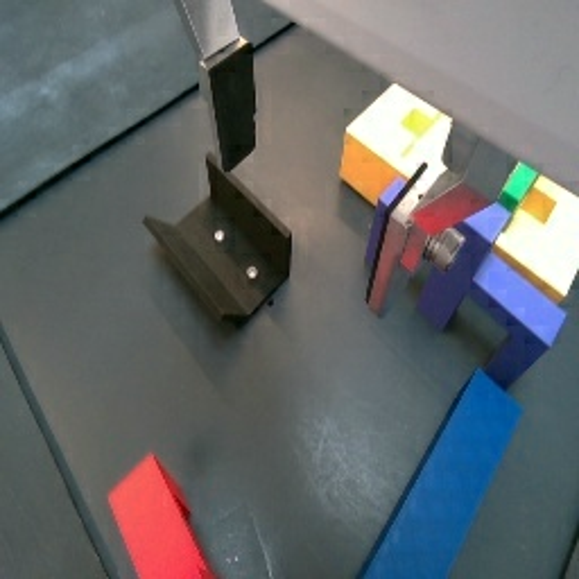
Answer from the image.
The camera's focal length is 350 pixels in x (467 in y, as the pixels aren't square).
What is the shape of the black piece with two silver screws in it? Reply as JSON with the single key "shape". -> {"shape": "open channel with a flat base and two raised sides"}
Estimate the camera's range to the spot at 127,286. I need it in centimeters. Roughly is fine. -> Roughly 35cm from the viewpoint.
In terms of distance from the camera, does the spot at 59,159 exceed the spot at 283,326? -> yep
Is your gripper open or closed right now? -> It looks open.
Compute the norm of the vector from the fixture at pixel 222,254 to the spot at 306,290. I need it in centimeters. Roughly is fine. -> About 9cm apart.
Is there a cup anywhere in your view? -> No, there is no cup in view.
What is the distance between the camera and the fixture at pixel 222,254? I need it in centimeters. Roughly is fine. -> The depth is 36cm.
